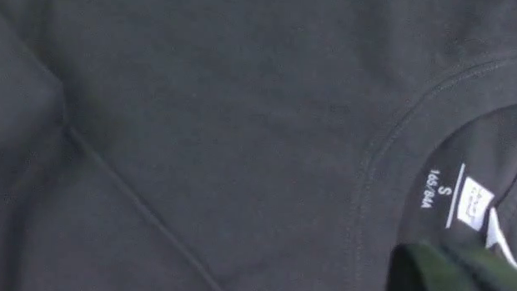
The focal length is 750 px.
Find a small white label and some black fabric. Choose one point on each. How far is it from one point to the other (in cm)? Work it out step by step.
Small white label: pixel (474, 197), depth ≈ 35.0 cm
Black fabric: pixel (67, 44), depth ≈ 30.7 cm
Gap across the image ≈ 19.4 cm
Depth gap = 35.0 - 30.7 = 4.3 cm
Distance = √(gap across the image² + depth gap²) = √(19.4² + 4.3²) = 19.9 cm
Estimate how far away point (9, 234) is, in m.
0.28
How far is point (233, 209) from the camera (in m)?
0.32
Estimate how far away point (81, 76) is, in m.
0.31
